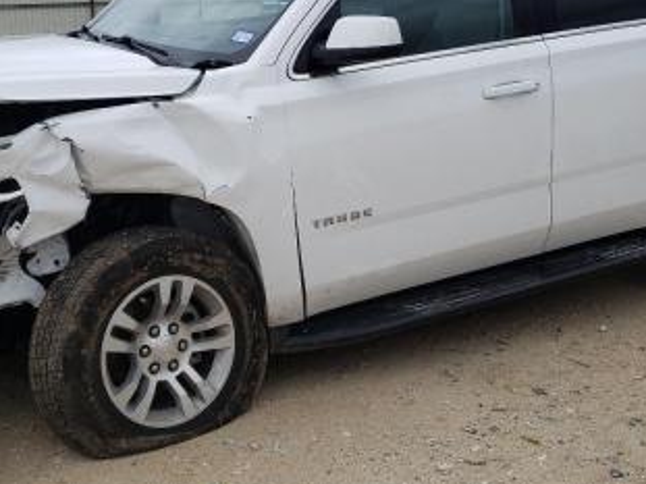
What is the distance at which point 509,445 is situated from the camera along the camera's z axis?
4195mm

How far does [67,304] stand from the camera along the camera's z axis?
3.86 m

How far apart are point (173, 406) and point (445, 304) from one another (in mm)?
1178

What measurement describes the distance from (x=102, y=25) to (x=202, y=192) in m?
1.55

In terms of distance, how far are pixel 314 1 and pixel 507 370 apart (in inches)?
68.9

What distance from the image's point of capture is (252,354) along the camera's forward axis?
4315 mm

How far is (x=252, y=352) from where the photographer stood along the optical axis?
4.31 metres

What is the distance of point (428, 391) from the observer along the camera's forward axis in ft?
15.4

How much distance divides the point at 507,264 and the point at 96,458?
197cm

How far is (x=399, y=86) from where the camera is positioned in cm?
440

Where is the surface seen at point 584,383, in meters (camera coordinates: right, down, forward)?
(1.06, 0.57, 4.77)

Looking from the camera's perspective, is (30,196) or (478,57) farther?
(478,57)

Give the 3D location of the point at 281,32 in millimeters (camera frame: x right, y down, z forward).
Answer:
(-154, -776, 4245)

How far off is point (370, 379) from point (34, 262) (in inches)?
60.4

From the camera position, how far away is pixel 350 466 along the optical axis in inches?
159

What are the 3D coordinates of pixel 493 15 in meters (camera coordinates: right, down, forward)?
(0.70, -0.93, 4.73)

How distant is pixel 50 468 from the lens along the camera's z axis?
4.08 m

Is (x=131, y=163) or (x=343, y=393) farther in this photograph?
(x=343, y=393)

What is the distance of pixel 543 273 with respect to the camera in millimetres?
5024

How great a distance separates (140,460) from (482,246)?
165 centimetres
